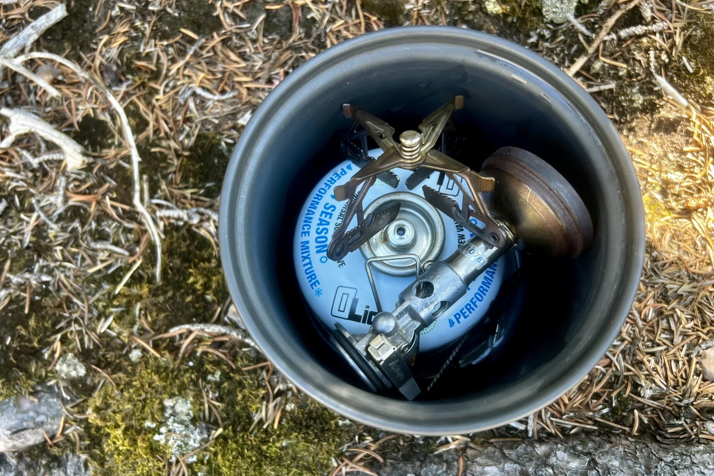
Q1. Looking at this photo, what's the depth of the blue and white fuel canister?
A1. About 28.2 cm from the camera.

Q2. Looking at this photo, what's the depth of the twig at [128, 141]?
A2. About 29.6 cm from the camera.

Q3. Looking at this photo, what's the depth of the pot rim?
A3. About 21.8 cm from the camera.

Q4. Tell me if the pot rim would slide into a 9 cm opening without touching the sides. Yes or no?
A4. No.

